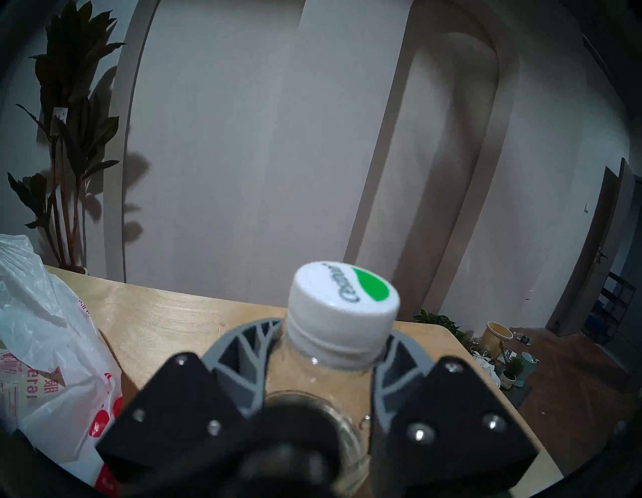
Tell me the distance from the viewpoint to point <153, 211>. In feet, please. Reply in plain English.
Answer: The distance between the lens and point <153, 211> is 4.3 ft.
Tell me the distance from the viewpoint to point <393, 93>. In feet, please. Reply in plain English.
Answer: The distance between the lens and point <393, 93> is 4.3 ft.
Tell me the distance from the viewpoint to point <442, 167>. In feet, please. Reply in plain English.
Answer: The distance between the lens and point <442, 167> is 4.9 ft.
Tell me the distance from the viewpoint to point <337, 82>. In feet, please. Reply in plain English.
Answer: The distance between the lens and point <337, 82> is 3.5 ft.
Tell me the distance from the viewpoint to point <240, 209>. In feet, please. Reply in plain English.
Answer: The distance between the lens and point <240, 209> is 4.6 ft.
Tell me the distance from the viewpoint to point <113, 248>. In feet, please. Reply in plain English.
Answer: The distance between the lens and point <113, 248> is 4.1 ft.
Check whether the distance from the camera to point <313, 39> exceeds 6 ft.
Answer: no
